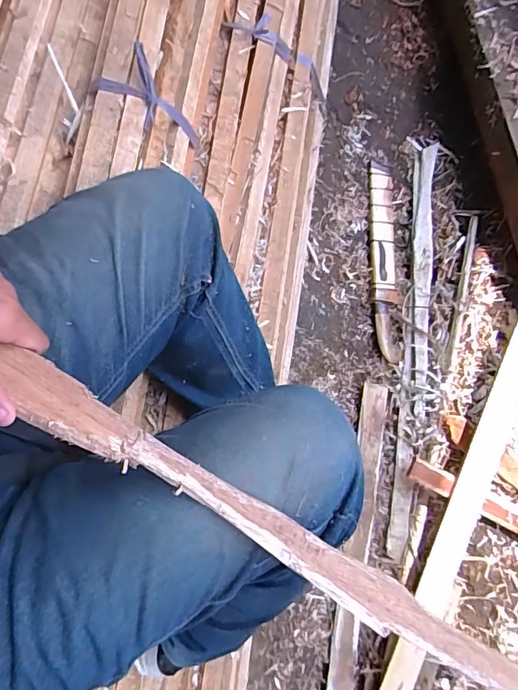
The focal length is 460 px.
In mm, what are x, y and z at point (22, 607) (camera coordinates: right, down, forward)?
(-154, 171, 303)

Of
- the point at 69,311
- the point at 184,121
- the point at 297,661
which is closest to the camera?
the point at 69,311

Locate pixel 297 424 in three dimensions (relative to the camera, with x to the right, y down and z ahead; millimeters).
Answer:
(30, 61, 353)

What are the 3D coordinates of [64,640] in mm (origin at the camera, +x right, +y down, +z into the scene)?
(-127, 194, 304)

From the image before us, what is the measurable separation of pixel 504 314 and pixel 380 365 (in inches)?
11.60

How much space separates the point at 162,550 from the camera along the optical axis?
12.54 inches

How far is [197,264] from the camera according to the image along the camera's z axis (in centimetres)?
47.9

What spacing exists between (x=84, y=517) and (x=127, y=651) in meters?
0.10

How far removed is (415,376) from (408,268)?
25.9 cm

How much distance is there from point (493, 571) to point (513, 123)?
91.8 centimetres

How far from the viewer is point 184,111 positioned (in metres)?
0.65

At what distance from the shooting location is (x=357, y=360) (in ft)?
3.44

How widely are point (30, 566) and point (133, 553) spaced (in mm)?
70

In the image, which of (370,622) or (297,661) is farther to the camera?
(297,661)

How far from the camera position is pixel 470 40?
1.04 m

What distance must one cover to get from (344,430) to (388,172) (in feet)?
3.06

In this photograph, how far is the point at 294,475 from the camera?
0.34 metres

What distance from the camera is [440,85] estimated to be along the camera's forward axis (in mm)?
1192

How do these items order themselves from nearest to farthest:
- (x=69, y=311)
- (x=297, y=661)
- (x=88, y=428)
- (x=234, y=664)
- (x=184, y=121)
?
(x=88, y=428) < (x=69, y=311) < (x=184, y=121) < (x=234, y=664) < (x=297, y=661)

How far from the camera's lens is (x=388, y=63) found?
113.5 cm

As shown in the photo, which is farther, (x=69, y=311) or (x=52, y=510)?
(x=69, y=311)

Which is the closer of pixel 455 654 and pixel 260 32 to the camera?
pixel 455 654

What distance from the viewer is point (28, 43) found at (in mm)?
639
